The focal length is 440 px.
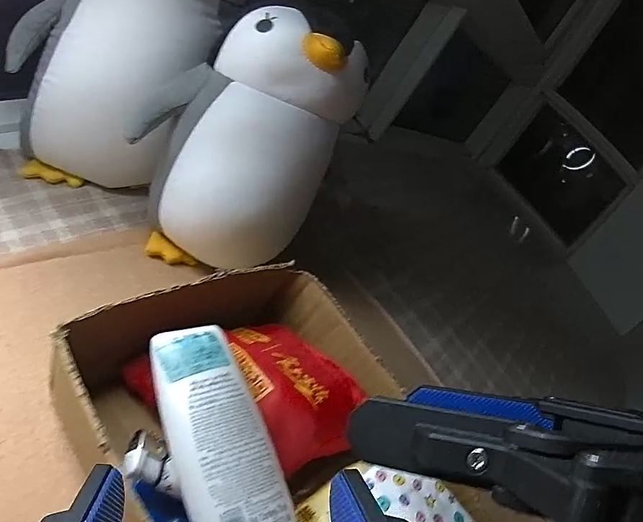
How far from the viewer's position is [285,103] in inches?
10.51

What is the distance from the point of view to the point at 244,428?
6.96 inches

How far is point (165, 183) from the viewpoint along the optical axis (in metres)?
0.294

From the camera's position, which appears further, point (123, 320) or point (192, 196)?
point (192, 196)

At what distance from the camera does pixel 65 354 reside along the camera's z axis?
0.520ft

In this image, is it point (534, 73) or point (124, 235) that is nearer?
point (124, 235)

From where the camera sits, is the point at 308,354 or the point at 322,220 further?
the point at 322,220

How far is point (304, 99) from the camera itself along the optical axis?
268mm

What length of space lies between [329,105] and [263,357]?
0.538 ft

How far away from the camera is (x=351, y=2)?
60.9cm

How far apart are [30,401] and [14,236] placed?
0.456ft

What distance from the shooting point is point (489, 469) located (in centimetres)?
9.0

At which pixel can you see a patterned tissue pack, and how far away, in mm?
[420, 507], 192 mm

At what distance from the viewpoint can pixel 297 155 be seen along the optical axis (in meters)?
0.288

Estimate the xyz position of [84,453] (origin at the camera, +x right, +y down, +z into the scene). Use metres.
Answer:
(-0.108, 0.086, 0.169)

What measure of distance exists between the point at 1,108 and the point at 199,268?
26.8cm

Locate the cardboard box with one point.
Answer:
[74,371]

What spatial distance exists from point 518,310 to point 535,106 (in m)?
0.982

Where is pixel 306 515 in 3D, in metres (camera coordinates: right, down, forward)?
(-0.004, 0.124, 0.194)
